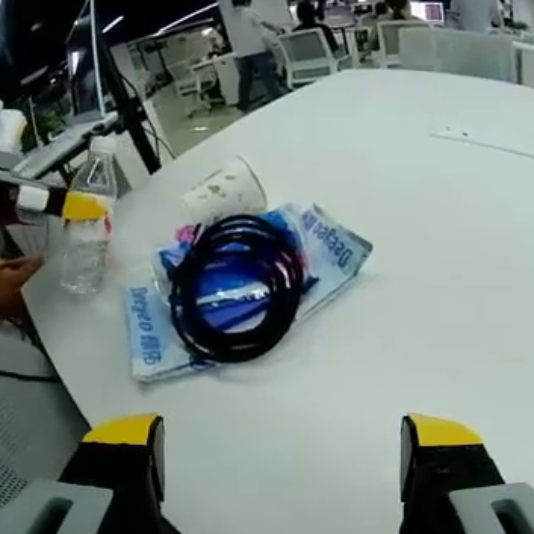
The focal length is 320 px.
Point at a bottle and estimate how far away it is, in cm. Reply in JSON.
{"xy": [85, 236], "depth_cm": 29.6}
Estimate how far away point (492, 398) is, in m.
0.16
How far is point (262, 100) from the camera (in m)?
3.54
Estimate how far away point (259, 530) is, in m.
0.14
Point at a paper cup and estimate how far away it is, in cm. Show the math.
Location: (230, 191)
Edge pixels: (191, 214), (257, 181)
Apparent span = √((257 − 191)² + (214 − 181)²) = 74 px
True span ≈ 7.9 cm
Depth = focal length × true span / apparent span = 320 × 7.9 / 74 = 34.2 cm
